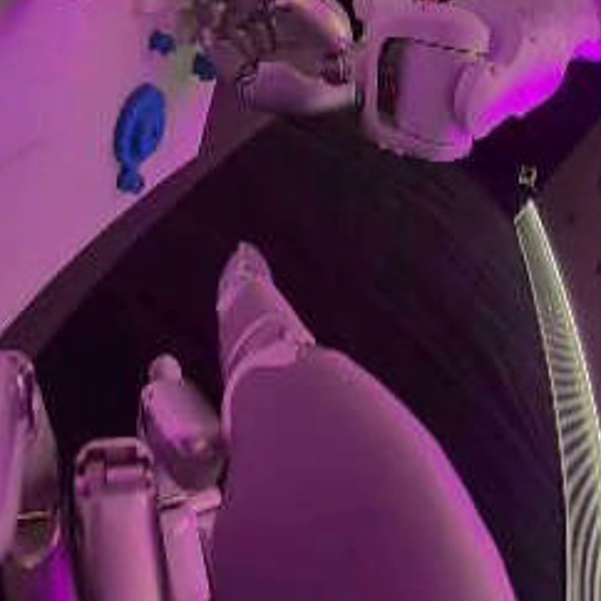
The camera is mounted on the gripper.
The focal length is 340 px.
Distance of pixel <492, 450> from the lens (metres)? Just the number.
1.041
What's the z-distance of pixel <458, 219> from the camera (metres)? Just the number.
1.947
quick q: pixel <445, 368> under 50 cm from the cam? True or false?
False
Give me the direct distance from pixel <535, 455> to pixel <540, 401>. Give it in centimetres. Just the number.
34.0
